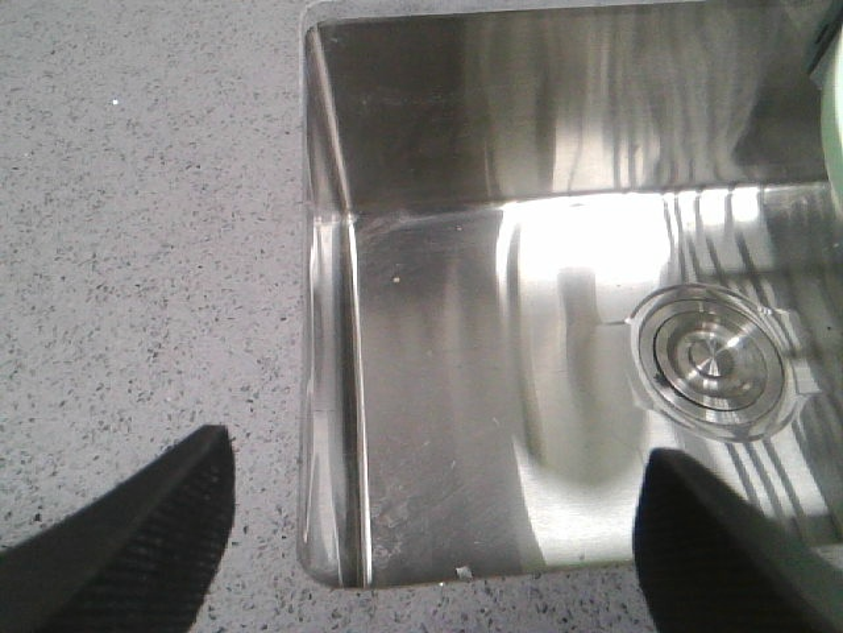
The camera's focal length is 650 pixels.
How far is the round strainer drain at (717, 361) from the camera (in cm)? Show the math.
Real size ≈ 11.5 cm
Edge pixels: (637, 372), (780, 354)
Apparent size = sqrt((780 - 637)^2 + (372 - 354)^2) = 144 px
Depth = focal length * real size / apparent size = 650 * 11.5 / 144 = 51.9 cm
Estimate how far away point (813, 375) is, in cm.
50.1
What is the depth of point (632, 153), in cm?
54.5
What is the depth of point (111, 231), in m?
0.32
